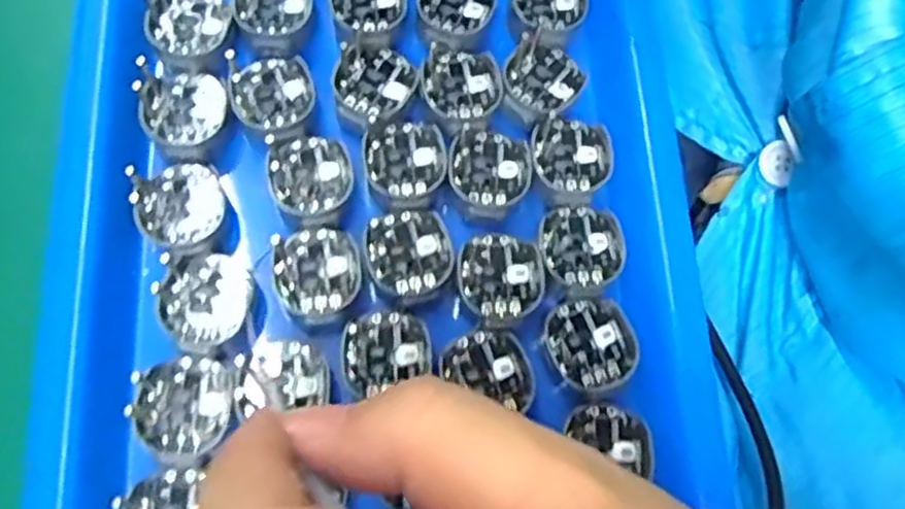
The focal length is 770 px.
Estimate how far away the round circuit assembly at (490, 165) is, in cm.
23.7
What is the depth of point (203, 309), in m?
0.216
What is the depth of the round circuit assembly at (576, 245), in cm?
23.1
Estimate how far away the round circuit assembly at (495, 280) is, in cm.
22.6
